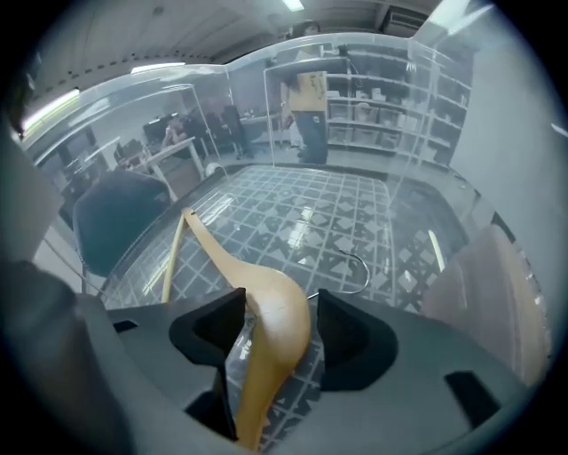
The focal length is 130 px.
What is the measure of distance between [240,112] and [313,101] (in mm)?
197

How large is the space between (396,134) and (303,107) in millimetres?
192

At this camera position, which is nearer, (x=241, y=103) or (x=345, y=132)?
(x=345, y=132)

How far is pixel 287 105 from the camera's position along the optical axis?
0.773 feet

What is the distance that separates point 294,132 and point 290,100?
0.239 ft

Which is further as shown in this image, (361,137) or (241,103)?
(241,103)

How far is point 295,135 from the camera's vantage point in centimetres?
28.3

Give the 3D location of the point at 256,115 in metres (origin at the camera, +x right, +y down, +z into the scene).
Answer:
(-0.076, -0.277, 0.279)

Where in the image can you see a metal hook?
(367, 279)

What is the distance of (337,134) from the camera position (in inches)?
9.40

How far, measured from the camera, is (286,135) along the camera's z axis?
0.955 ft

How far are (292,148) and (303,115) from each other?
87 millimetres

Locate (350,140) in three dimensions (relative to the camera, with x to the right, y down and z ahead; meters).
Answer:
(0.133, -0.172, 0.234)

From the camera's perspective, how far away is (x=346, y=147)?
0.814ft

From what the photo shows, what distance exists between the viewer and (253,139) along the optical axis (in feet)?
1.123

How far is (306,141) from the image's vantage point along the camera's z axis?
0.283m

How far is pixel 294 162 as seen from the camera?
12.97 inches
